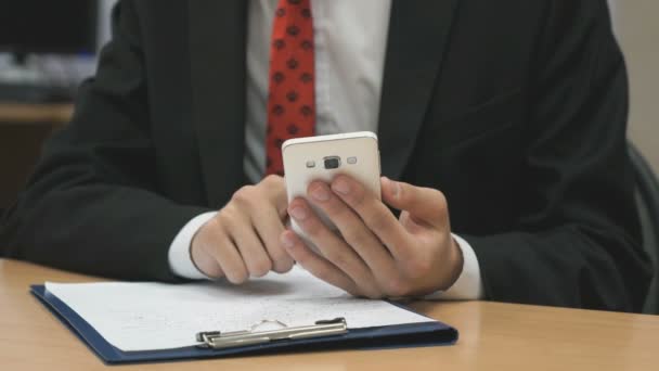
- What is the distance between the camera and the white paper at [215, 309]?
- 1.009 m
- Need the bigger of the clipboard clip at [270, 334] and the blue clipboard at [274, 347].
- the blue clipboard
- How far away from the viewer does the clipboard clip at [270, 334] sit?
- 0.904 m
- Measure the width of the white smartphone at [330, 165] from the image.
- 0.068 m
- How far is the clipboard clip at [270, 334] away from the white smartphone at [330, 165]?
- 0.137 m
